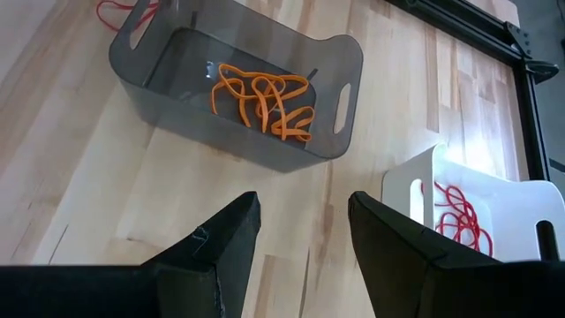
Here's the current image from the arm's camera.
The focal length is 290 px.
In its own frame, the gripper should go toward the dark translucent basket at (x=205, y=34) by 3.8 inches to the left and 2.8 inches up.
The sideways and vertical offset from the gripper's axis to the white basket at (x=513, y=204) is 11.2 inches to the right and 5.1 inches down.
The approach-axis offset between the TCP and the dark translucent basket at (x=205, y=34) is 9.8 inches.
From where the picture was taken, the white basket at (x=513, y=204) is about 14.3 inches away.
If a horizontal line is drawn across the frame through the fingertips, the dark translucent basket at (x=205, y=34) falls above it.
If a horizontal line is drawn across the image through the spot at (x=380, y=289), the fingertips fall above it.
